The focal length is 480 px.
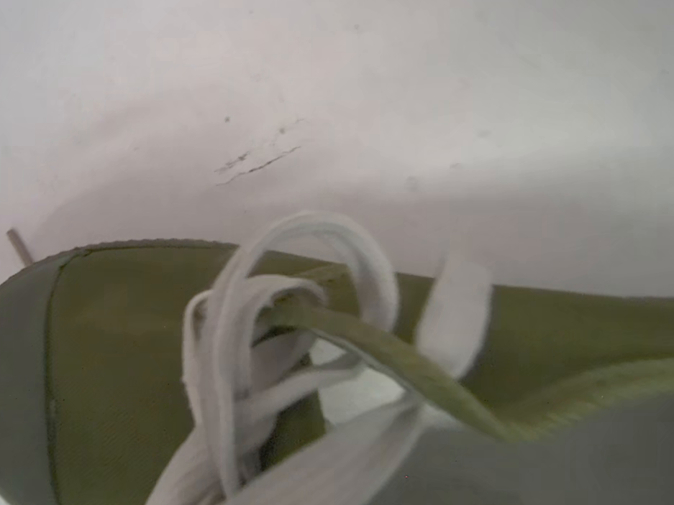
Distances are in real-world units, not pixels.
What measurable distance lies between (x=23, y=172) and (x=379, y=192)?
142 millimetres

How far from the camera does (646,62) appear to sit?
0.182 metres

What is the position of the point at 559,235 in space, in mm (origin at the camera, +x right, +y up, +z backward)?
(69, 6, -180)

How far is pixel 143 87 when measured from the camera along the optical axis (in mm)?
175

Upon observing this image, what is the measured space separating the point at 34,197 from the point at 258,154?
0.094 metres

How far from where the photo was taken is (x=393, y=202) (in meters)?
0.178

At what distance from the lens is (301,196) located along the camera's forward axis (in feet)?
0.580

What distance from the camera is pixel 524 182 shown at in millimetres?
180

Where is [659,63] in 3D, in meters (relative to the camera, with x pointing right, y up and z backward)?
(0.101, 0.059, -0.182)

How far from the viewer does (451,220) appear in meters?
0.179

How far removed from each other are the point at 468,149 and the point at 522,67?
1.24 inches

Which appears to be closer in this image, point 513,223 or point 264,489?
point 264,489

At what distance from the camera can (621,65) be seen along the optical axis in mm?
181

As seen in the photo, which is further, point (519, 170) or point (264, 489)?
point (519, 170)

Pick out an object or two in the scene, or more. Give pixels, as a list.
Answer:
- shoe (119, 373)

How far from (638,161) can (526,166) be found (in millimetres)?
33

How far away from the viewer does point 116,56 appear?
174mm

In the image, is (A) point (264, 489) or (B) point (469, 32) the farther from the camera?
(B) point (469, 32)
